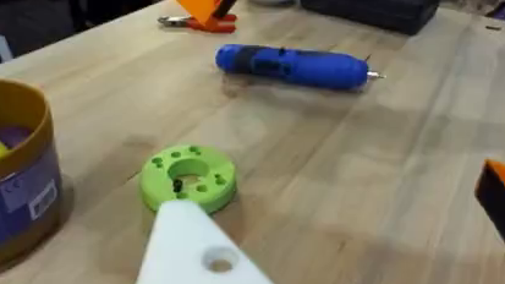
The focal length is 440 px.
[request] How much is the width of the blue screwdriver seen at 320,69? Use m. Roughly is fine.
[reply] Roughly 0.04 meters.
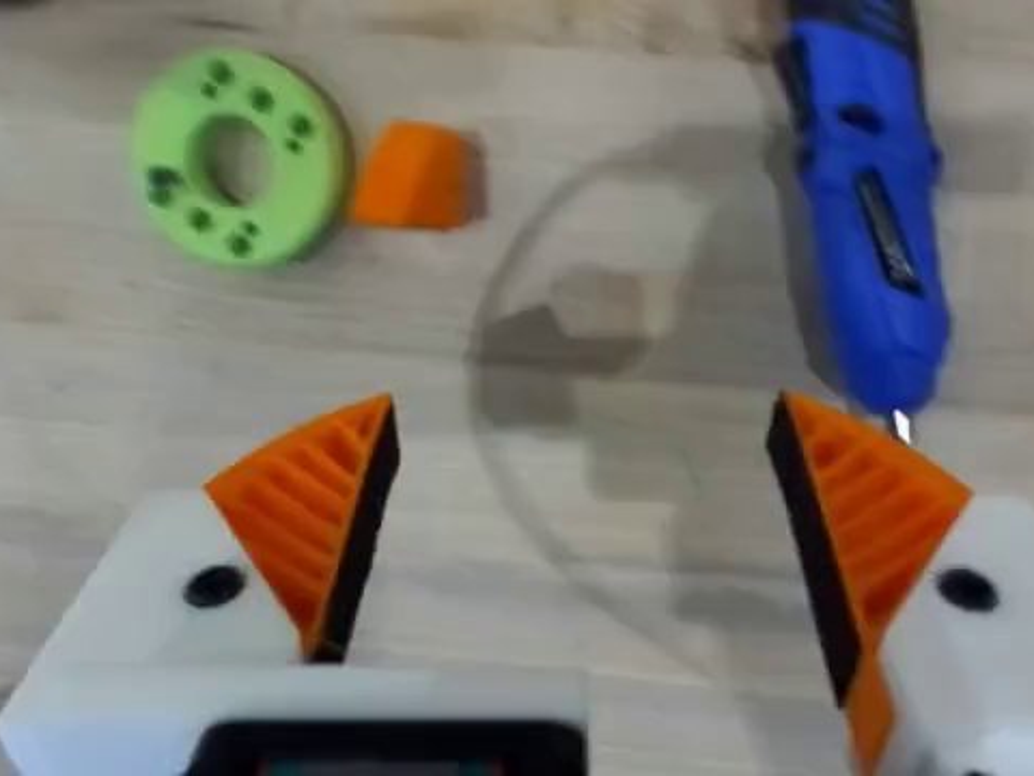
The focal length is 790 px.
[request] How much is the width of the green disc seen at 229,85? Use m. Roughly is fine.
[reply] Roughly 0.09 meters.
